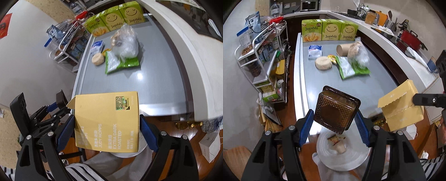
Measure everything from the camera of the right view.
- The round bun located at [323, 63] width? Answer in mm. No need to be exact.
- 55 millimeters
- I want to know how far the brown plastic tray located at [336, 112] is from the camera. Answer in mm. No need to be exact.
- 97 millimeters
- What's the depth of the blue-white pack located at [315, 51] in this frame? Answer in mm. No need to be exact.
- 296 millimeters
